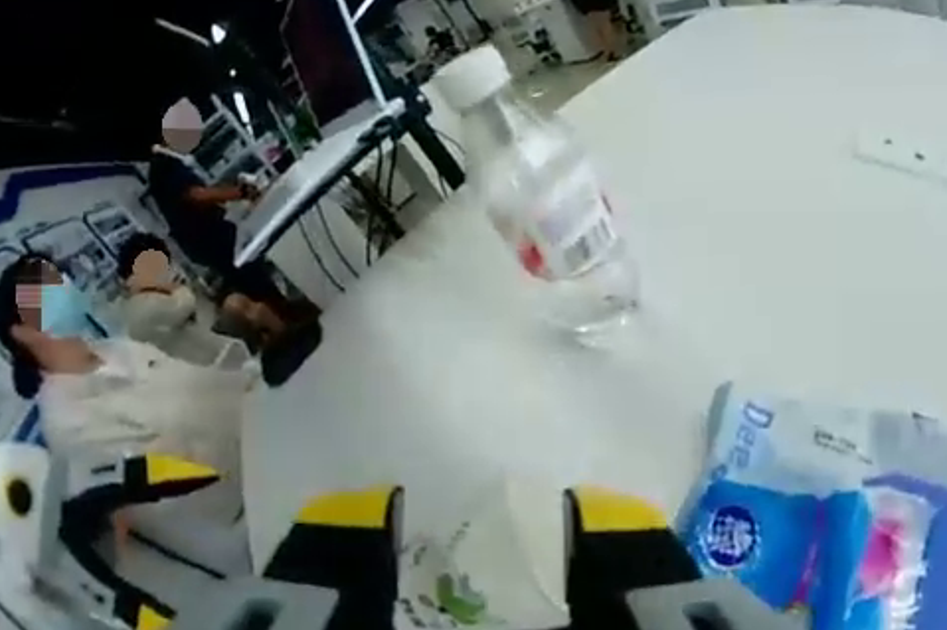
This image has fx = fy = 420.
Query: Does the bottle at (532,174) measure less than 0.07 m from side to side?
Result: yes
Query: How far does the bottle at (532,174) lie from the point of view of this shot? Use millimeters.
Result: 173 mm, roughly.
